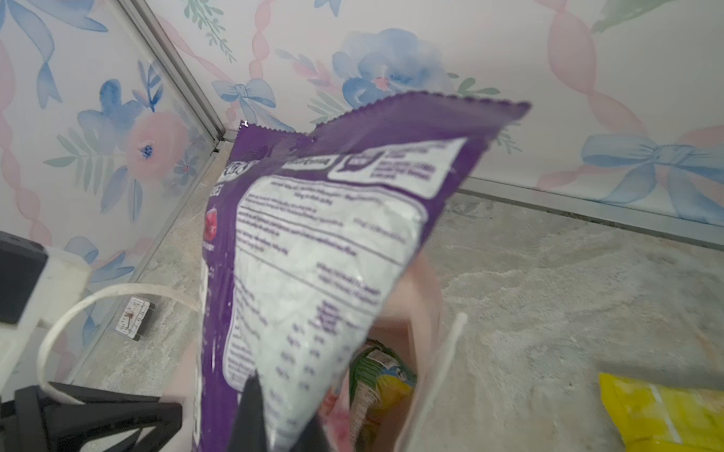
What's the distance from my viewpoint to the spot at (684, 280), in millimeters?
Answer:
About 466 mm
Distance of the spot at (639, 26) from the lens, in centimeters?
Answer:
About 35.1 cm
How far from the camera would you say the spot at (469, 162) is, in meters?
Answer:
About 0.072 m
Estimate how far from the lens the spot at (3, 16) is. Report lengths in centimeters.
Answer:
About 34.2 cm
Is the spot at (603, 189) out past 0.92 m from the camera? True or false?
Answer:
False
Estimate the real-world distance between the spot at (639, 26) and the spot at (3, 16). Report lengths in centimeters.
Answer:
About 68.5 cm
